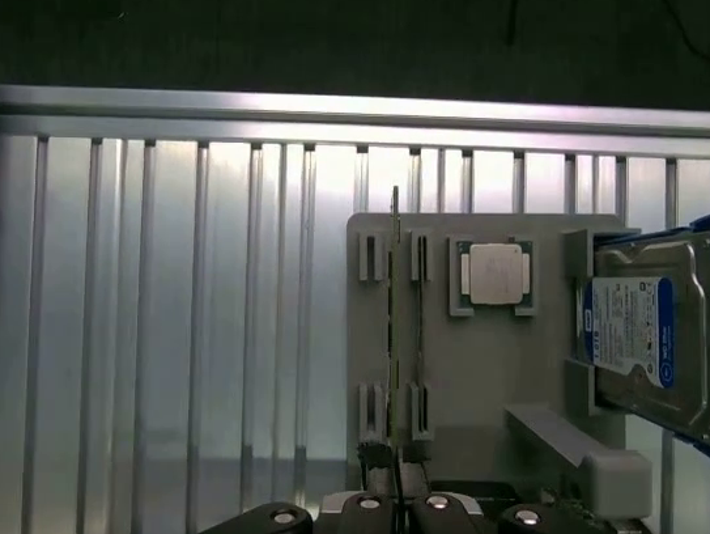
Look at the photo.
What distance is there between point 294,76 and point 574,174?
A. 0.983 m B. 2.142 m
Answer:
A.
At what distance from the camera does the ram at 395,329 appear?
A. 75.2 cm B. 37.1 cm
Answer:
B.
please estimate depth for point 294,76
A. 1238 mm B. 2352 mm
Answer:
A.
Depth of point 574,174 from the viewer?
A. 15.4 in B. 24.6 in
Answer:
A.
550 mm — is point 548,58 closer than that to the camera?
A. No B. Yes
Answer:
A.
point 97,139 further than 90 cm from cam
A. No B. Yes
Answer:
A.
